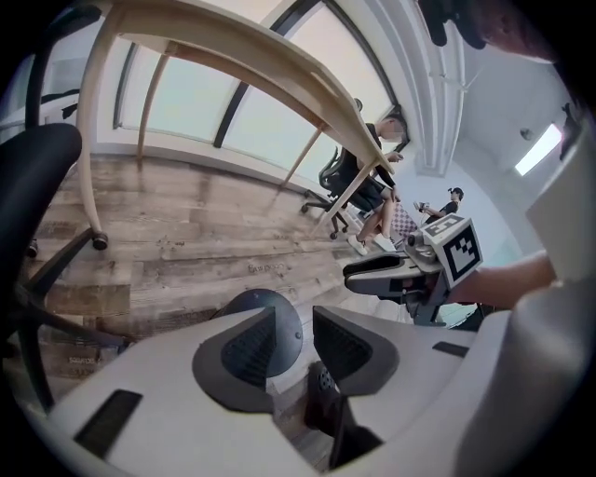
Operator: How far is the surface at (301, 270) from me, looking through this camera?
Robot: 0.828 meters
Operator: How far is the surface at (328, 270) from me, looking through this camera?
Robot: 0.975 meters
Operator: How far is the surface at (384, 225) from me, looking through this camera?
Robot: 1.171 meters
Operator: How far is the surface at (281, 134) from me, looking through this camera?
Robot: 1.292 meters
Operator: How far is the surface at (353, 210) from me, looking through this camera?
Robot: 2.377 meters
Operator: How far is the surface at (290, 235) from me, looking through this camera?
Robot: 0.985 meters
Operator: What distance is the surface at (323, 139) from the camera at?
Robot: 1.519 meters
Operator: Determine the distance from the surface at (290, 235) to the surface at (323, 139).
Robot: 1.383 meters
